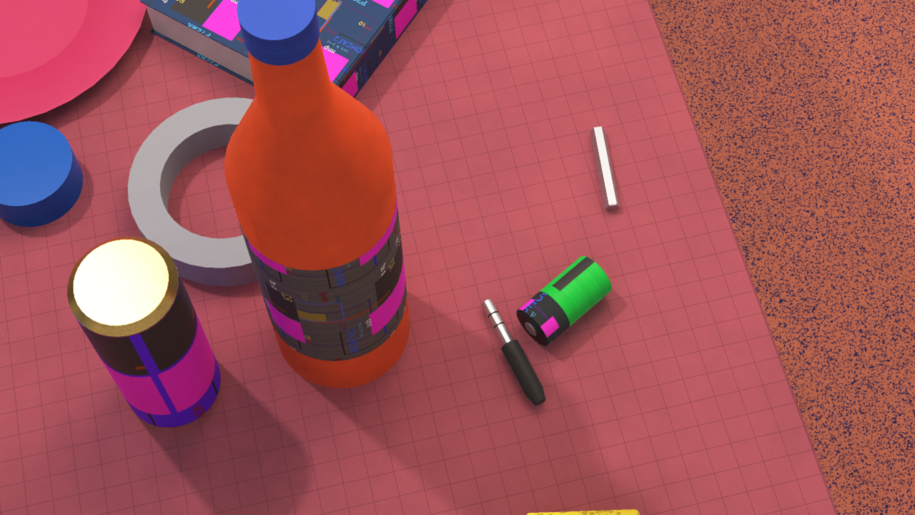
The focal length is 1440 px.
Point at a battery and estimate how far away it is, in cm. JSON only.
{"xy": [564, 300], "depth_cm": 79.7}
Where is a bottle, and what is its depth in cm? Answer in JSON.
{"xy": [317, 205], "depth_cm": 62.7}
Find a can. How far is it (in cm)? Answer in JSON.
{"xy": [145, 330], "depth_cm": 67.9}
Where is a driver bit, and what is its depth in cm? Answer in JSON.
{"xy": [605, 169], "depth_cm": 85.4}
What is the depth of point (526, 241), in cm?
84.2
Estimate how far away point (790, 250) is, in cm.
188.8
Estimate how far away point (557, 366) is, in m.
0.807
